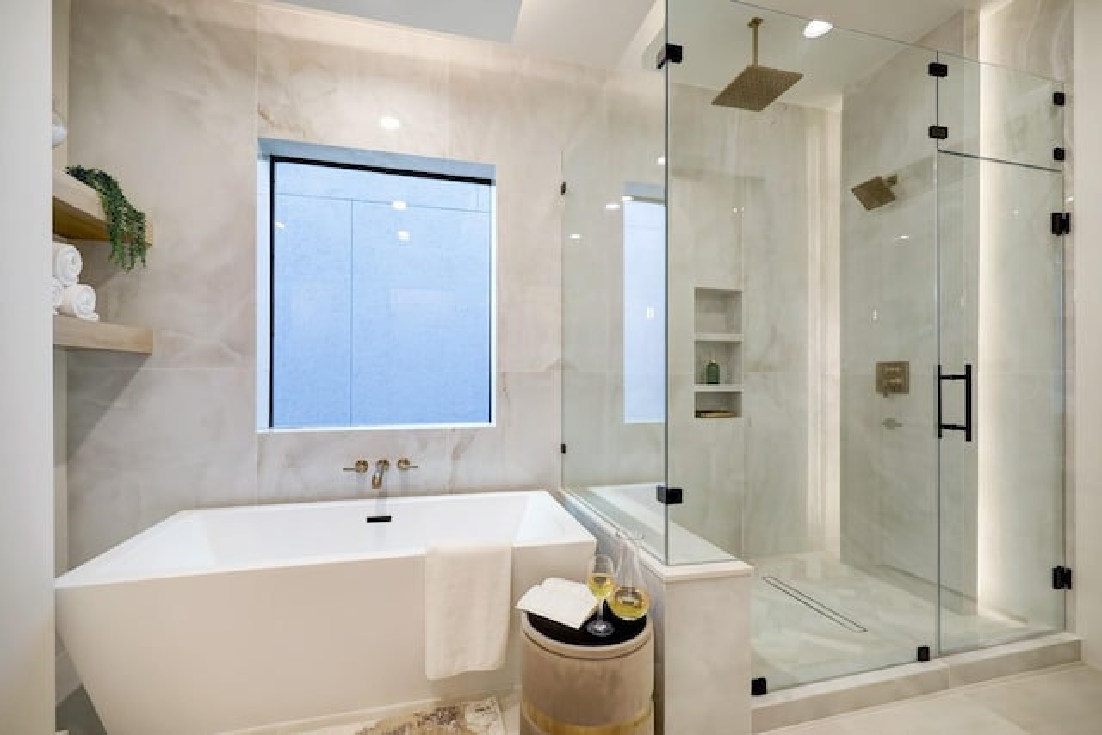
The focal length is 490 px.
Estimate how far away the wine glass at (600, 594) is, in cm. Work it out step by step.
Edges: (600, 554), (600, 637)
True span: about 26.4 cm
Span in the image = 637 - 554 = 83 px
Depth = focal length * true span / span in the image = 490 * 26.4 / 83 = 155.9 cm
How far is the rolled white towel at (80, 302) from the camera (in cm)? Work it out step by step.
Edges: (56, 303), (97, 303)
True span: about 14.9 cm
Span in the image = 97 - 56 = 41 px
Depth = focal length * true span / span in the image = 490 * 14.9 / 41 = 178.1 cm
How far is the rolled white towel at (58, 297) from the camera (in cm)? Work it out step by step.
Edges: (55, 276), (58, 314)
True span: about 13.1 cm
Span in the image = sqrt((58 - 55)^2 + (314 - 276)^2) = 38 px
Depth = focal length * true span / span in the image = 490 * 13.1 / 38 = 168.9 cm
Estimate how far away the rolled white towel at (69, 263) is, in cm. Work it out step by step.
Edges: (66, 243), (66, 285)
True span: about 15.2 cm
Span in the image = 285 - 243 = 42 px
Depth = focal length * true span / span in the image = 490 * 15.2 / 42 = 177.3 cm
